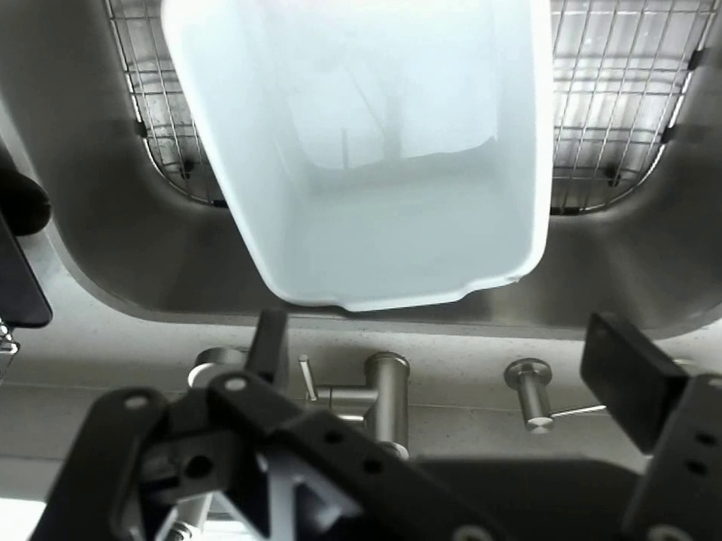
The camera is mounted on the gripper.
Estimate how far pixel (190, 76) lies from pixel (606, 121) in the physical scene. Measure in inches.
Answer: roughly 19.6 in
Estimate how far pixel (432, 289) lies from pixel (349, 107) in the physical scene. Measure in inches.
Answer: roughly 9.7 in
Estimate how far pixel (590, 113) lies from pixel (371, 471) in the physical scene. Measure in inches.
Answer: roughly 27.5 in
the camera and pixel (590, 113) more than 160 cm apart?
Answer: No.
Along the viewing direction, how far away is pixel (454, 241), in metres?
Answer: 0.654 m from the camera.
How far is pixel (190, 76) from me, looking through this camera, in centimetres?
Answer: Close to 47.4 cm.
